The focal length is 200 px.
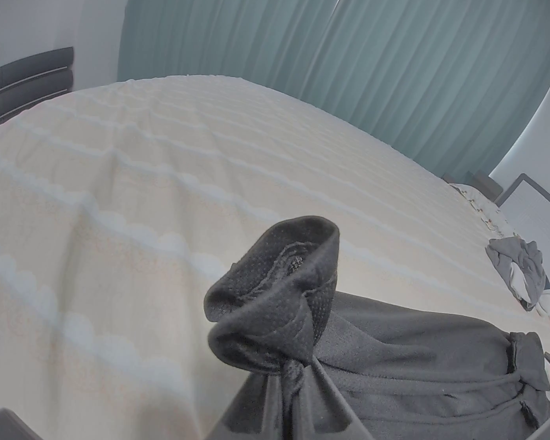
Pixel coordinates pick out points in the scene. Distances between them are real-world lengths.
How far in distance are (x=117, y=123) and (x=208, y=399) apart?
336 millimetres

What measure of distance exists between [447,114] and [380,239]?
5.192 feet

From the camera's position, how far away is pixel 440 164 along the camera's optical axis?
1.307 meters

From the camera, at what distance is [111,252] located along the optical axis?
0.374ft

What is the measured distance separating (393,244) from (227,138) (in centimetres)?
28.1

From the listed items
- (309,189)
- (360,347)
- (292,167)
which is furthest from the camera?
(292,167)

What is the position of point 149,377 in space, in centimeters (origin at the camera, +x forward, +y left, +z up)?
(7.3, 6.4, -7.5)

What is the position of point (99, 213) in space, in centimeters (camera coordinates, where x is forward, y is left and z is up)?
(13.0, 13.5, 0.9)

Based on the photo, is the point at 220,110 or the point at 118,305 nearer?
the point at 118,305

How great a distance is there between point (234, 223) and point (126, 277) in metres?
0.092

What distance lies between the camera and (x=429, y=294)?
18.9cm

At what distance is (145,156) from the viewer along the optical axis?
0.201 metres

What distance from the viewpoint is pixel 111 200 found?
0.468 ft

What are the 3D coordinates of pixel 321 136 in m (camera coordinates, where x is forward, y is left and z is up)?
(0.523, -0.122, 0.224)

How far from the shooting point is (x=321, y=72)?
3.916ft

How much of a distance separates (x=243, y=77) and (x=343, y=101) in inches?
27.83

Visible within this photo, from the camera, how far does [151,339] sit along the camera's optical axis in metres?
0.087

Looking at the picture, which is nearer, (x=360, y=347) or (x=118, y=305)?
(x=118, y=305)

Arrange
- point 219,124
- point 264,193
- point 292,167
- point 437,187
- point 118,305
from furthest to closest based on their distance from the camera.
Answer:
point 437,187 → point 219,124 → point 292,167 → point 264,193 → point 118,305

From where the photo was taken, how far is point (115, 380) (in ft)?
0.211

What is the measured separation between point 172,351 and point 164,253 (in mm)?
66

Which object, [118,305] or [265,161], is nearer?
[118,305]

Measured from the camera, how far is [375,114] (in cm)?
125.5
